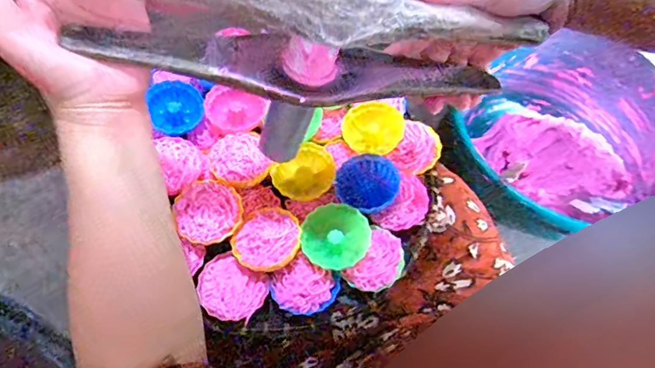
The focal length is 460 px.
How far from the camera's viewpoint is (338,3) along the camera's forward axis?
0.263m

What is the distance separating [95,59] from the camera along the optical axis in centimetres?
26.6

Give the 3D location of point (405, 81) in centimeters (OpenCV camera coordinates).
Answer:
(5.7, -7.5, 33.8)

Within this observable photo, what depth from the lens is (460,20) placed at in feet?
0.965

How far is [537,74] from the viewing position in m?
0.973

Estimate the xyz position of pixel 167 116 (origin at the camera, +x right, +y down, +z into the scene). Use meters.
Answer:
(-0.167, -0.070, 0.470)

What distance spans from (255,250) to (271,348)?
22.5 cm

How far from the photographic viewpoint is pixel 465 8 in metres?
0.293

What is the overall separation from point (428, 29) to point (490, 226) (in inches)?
16.31

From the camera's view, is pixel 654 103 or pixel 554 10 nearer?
pixel 554 10

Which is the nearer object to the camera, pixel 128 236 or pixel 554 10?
pixel 128 236

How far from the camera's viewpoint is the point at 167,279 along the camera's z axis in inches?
11.56

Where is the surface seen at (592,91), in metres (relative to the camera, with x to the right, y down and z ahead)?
(0.533, -0.188, 0.953)

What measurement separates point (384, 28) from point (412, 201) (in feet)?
0.715

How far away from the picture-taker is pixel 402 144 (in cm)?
47.3

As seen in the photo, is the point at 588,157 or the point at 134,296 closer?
the point at 134,296

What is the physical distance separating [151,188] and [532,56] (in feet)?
2.904

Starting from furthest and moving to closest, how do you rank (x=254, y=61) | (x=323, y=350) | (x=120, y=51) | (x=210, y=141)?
(x=323, y=350) > (x=210, y=141) > (x=254, y=61) > (x=120, y=51)

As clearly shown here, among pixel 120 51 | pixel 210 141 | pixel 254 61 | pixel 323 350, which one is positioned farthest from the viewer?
pixel 323 350

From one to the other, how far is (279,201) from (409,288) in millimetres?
232

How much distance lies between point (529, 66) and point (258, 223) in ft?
2.578

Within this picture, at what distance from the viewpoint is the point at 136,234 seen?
0.284 m

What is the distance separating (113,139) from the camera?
281mm
